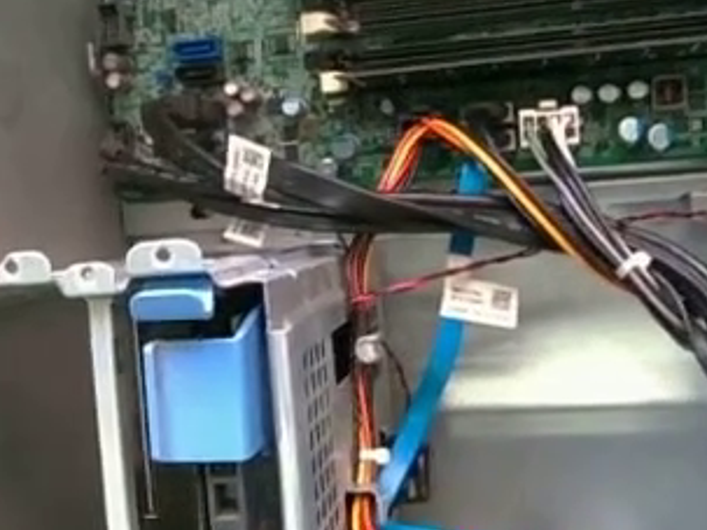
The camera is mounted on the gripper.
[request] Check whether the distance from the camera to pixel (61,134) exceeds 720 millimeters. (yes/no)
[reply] no
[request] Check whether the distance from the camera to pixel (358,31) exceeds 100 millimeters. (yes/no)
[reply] yes
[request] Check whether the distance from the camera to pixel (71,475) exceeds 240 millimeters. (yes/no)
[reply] yes
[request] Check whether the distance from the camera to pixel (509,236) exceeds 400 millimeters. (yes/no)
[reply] no
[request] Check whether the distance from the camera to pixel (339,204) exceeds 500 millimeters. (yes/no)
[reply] no
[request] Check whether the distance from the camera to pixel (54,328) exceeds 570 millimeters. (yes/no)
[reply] no
